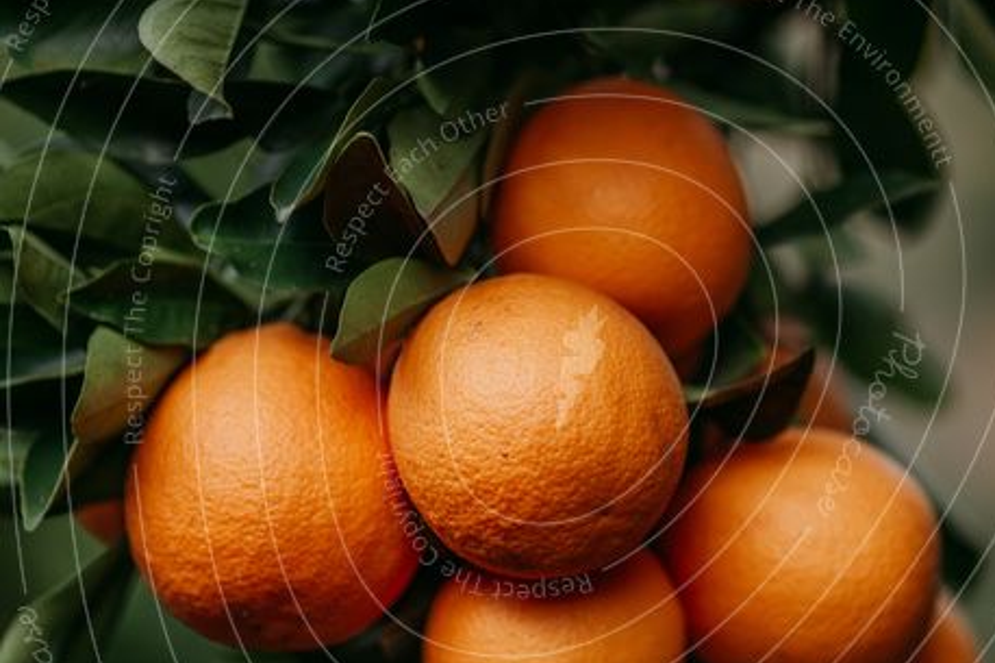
Question: What gripper opening do I need for the orange at (270, 494)?
Answer: 0.074 m

Question: Can you estimate how far the orange at (270, 494) is from the cluster of oranges at (576, 509)?
Answer: 0.073 m

